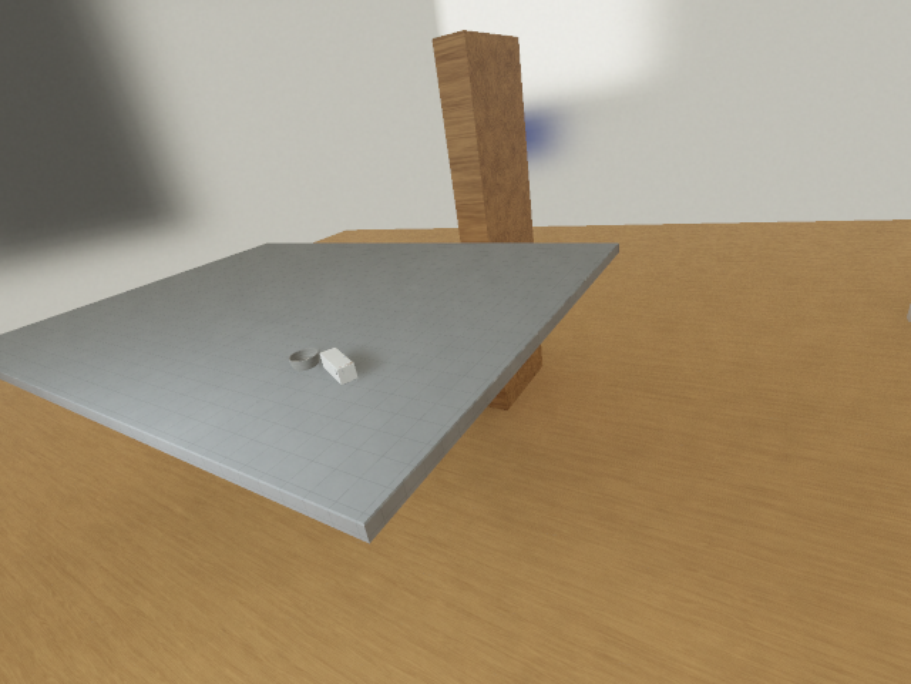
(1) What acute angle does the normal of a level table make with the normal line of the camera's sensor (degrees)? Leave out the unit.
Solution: 65
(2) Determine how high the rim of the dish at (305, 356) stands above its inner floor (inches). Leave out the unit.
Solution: 0.6
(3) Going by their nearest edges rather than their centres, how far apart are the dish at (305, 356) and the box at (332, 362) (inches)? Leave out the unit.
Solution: 0.7
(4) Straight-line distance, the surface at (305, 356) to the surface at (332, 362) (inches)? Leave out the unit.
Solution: 4.9
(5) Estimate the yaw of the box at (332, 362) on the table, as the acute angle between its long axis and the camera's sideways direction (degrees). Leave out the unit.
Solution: 57
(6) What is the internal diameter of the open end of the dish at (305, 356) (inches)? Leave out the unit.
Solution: 2.0
